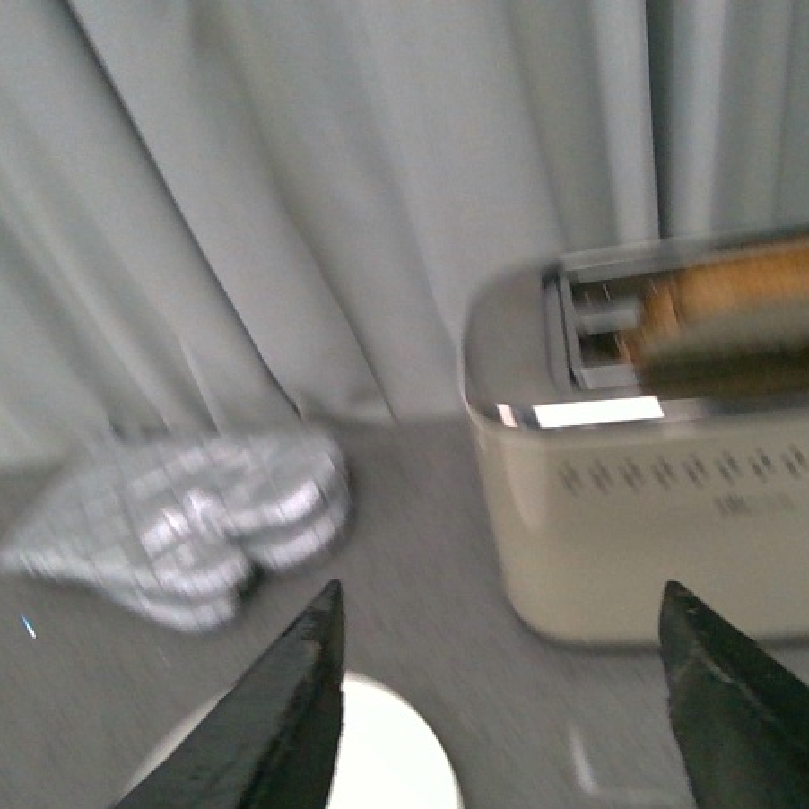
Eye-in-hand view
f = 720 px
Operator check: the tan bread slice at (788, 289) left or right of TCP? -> right
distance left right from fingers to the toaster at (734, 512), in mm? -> 126 mm to the right
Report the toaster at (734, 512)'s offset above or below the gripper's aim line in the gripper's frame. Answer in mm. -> 116 mm down
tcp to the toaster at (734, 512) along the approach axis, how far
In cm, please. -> 18.1 cm
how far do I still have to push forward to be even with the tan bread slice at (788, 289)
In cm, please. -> 16.8 cm
